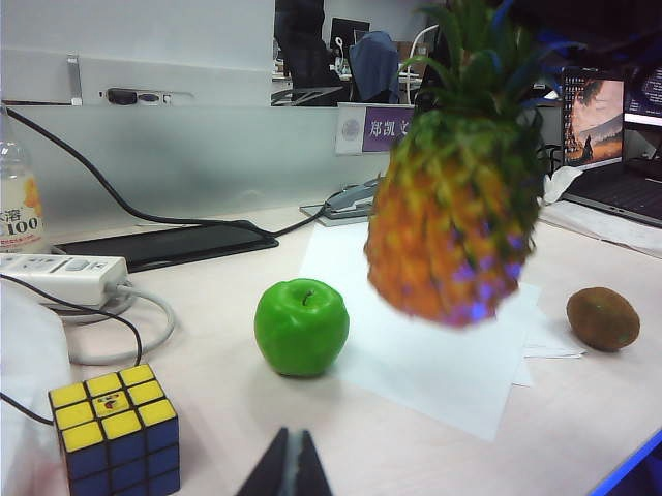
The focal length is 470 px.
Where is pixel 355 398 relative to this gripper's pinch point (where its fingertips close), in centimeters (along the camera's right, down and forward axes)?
(2.2, 8.2, 28.2)

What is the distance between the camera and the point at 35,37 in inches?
27.04

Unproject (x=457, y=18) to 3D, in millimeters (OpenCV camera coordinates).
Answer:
(67, -131, 267)

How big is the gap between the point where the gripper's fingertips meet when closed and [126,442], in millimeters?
201

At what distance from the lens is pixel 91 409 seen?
265 mm

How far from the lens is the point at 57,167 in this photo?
59.5 cm

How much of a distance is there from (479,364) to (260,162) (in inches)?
19.03

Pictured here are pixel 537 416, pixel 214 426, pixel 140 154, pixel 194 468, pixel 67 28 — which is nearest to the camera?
pixel 194 468

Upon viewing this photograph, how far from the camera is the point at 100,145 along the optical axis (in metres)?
0.615

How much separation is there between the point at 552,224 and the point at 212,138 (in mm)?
599

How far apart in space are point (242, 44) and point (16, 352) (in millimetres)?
626

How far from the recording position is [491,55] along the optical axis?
0.847 feet

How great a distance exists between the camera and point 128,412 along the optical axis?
0.266 meters

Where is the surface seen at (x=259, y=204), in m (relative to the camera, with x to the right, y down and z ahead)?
(-0.136, -0.076, 0.787)

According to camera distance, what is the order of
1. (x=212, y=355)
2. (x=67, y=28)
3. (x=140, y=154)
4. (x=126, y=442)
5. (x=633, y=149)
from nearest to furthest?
(x=126, y=442), (x=212, y=355), (x=140, y=154), (x=67, y=28), (x=633, y=149)

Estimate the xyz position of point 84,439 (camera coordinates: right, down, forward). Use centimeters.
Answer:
(-13.2, 9.9, 24.4)

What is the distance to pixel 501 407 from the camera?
0.382 metres

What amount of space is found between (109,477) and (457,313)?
21.1 centimetres

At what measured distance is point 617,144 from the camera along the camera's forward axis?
1.167 metres

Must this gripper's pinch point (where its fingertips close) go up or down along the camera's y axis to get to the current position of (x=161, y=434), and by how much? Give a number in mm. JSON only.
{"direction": "down", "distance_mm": 66}

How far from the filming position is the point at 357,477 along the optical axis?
0.308 metres

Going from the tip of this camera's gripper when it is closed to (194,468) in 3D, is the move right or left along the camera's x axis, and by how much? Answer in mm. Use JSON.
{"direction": "left", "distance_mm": 84}

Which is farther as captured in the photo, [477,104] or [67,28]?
[67,28]

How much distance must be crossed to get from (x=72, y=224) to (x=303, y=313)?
431 mm

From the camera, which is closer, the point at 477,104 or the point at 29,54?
the point at 477,104

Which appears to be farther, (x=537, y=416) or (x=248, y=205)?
(x=248, y=205)

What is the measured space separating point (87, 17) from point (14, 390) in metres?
0.603
